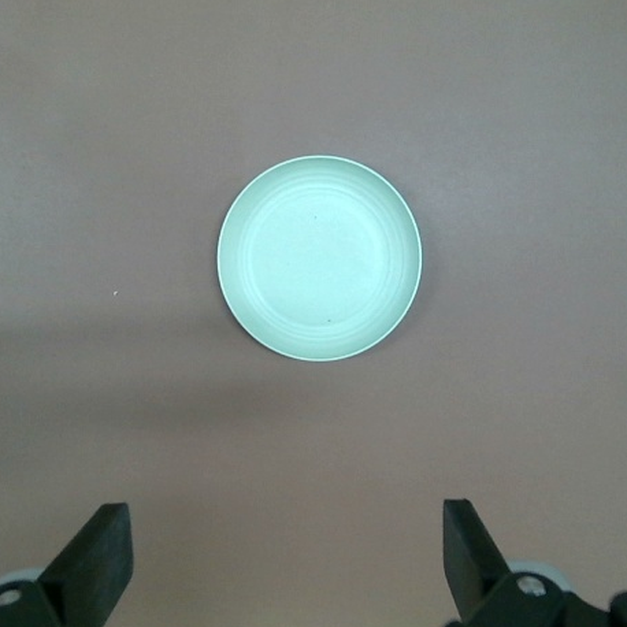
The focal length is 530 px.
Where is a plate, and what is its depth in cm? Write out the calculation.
Pixel: (321, 248)
Edges: (319, 156), (319, 360)
Size in the image = 360 - 156 = 204 px
Real size: about 22.5 cm
Depth = focal length * real size / size in the image = 530 * 22.5 / 204 = 58.5 cm
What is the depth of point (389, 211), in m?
0.585
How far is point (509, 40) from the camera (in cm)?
56.8
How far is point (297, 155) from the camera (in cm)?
58.6
